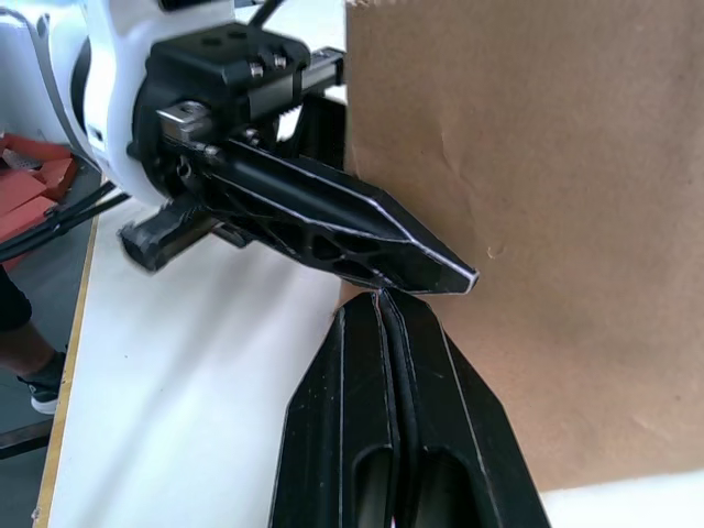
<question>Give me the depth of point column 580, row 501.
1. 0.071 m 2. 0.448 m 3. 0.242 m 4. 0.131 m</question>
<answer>4.</answer>
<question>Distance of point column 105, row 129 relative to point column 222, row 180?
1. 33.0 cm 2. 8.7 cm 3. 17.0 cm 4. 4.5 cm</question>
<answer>4.</answer>
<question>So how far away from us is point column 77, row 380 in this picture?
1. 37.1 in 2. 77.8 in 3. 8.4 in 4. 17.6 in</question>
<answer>3.</answer>
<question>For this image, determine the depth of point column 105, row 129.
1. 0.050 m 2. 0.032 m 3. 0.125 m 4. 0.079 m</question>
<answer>3.</answer>
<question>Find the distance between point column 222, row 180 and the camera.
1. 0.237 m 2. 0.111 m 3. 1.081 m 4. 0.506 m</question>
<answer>2.</answer>
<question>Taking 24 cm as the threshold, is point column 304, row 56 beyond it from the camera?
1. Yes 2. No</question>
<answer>2.</answer>
